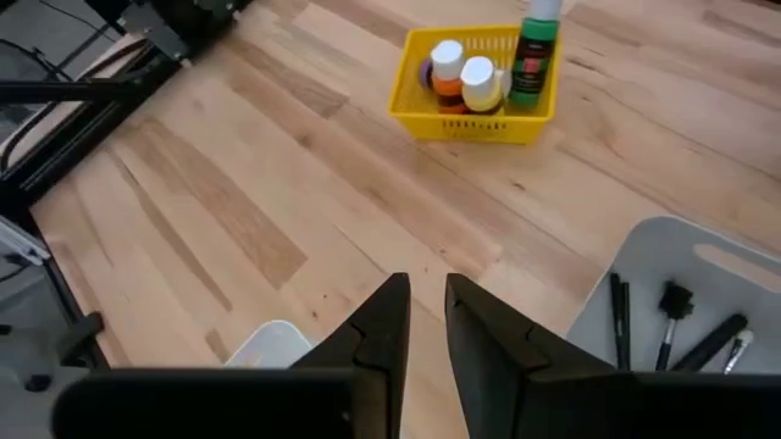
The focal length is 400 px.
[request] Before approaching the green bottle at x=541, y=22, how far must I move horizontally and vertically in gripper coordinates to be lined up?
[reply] 12.2 cm to the right, 9.8 cm up
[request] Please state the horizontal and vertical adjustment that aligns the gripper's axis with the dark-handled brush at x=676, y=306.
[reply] 20.5 cm to the right, 10.9 cm down
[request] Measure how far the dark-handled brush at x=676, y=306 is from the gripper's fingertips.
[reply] roughly 28.2 cm
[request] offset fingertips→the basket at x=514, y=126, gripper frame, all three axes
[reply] 10.2 cm to the right, 1.0 cm up, 27.3 cm forward
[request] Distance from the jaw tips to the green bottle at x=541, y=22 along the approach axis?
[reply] roughly 29.3 cm
